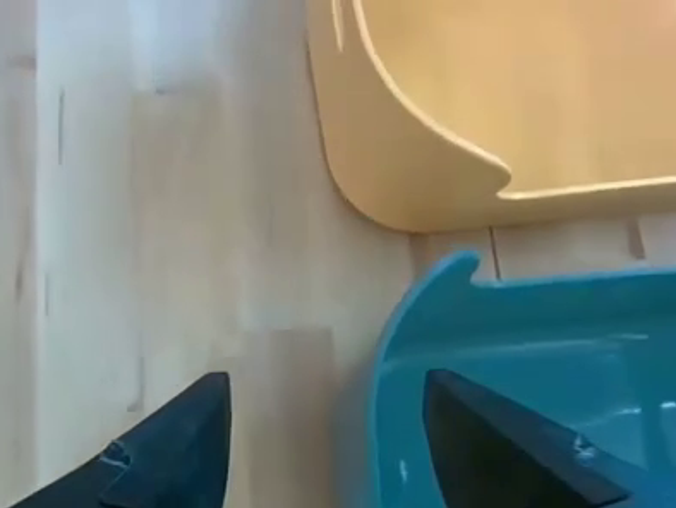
Measuring x from the photo's centre, increasing to the right, is the teal plastic bin seen at x=675, y=361's horizontal error positive or negative?
A) negative
B) positive
Answer: B
If the photo were flipped horizontally, which side would the teal plastic bin seen at x=675, y=361 be on, left or right?
A) right
B) left
Answer: B
